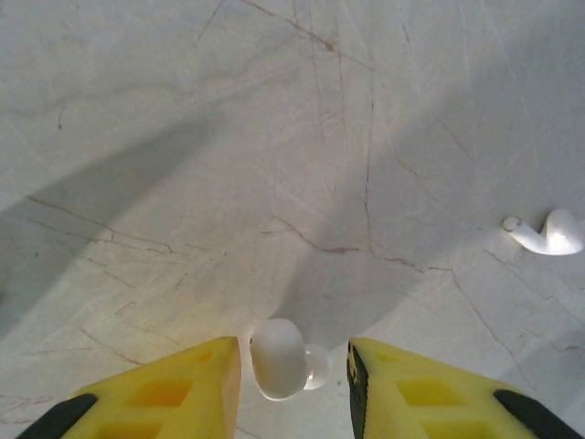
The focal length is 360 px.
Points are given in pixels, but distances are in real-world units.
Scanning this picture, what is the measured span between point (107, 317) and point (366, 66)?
8.9 cm

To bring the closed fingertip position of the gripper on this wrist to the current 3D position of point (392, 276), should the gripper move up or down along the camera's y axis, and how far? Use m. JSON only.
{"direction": "up", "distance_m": 0.017}

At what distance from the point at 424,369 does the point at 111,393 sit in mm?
59

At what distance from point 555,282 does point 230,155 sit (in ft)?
0.476

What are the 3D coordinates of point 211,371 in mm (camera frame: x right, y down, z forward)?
(-15, 30, 71)

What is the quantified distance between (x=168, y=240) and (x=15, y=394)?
4.8 centimetres

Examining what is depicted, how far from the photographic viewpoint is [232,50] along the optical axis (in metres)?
0.080

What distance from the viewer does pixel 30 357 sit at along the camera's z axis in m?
0.079

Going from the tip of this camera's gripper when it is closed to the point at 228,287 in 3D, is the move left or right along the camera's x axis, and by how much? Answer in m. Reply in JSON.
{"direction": "left", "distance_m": 0.017}

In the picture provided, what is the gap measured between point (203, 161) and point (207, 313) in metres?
0.039

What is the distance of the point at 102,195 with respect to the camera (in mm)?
77

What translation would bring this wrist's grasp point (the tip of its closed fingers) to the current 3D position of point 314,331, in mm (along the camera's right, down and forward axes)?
(6, -2, 14)

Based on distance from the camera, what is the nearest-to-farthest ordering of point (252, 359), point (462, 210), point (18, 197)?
point (18, 197) < point (252, 359) < point (462, 210)

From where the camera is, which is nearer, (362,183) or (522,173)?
(362,183)

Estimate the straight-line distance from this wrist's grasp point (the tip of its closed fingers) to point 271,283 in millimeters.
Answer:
20

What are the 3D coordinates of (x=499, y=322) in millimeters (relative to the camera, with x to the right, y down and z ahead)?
(83, 40, 140)

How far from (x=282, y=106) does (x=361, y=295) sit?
6.1 centimetres

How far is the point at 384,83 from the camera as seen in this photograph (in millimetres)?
96

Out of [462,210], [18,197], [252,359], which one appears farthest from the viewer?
[462,210]

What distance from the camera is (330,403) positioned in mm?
116

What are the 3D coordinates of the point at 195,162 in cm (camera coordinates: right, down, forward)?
(-2.1, -1.3, 8.3)

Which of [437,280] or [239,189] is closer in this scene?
[239,189]

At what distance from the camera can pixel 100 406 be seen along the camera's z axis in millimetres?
60

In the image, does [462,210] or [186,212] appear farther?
[462,210]

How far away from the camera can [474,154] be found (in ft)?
0.375

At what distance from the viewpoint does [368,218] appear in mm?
105

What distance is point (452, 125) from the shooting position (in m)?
0.108
